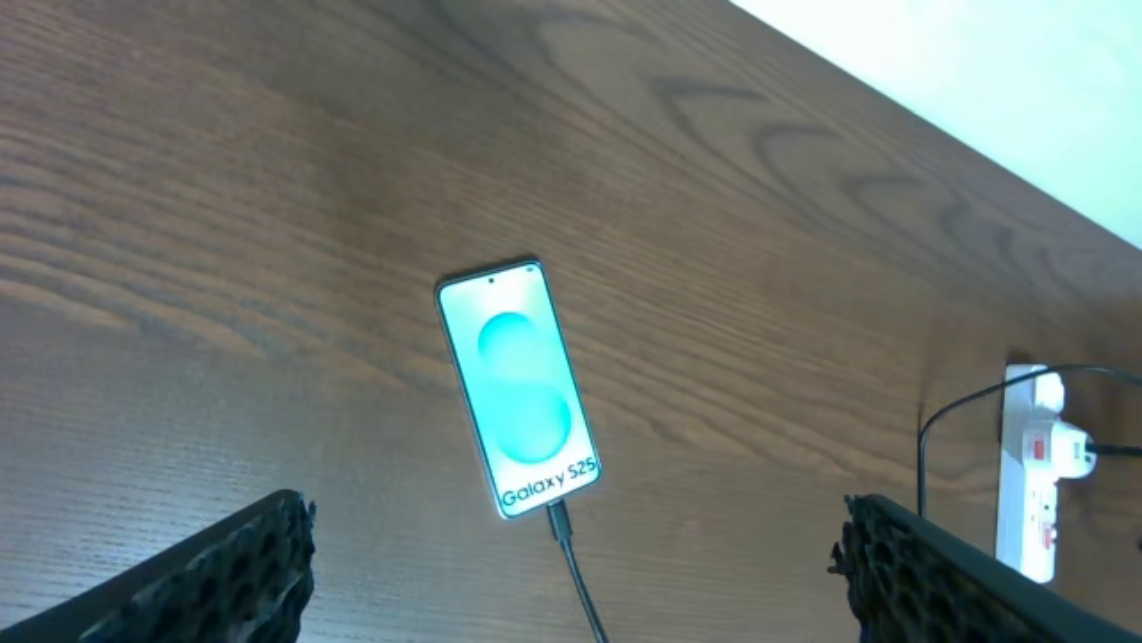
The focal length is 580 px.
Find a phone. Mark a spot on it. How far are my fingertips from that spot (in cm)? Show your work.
Where the fingertips would meet: at (569, 528), depth ≈ 9.5 cm
Phone: at (496, 306), depth ≈ 35.2 cm
Ahead = object depth − fingertip depth = 35.2 − 9.5 = 25.7 cm
Right of the fingertips ≈ -4.7 cm
Down from the fingertips ≈ -4.3 cm
Total distance = √(ahead² + right² + down²) = √(25.7² + (-4.7)² + (-4.3)²) = 26.5 cm
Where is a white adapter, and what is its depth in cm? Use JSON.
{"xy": [1044, 456], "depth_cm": 52.4}
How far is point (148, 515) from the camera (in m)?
0.278
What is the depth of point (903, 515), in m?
0.083
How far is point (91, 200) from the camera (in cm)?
27.8
